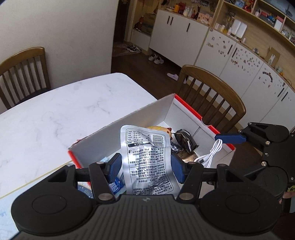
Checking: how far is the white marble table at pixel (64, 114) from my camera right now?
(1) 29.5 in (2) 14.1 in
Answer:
2
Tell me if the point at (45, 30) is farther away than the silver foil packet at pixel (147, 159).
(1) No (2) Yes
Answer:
2
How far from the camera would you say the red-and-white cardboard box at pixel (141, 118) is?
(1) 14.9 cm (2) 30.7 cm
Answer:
2
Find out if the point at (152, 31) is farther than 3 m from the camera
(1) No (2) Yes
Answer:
1
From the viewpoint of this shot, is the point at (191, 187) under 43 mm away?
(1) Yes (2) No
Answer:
2
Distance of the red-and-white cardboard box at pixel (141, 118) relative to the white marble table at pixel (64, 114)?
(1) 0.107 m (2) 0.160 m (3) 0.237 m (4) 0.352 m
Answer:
3
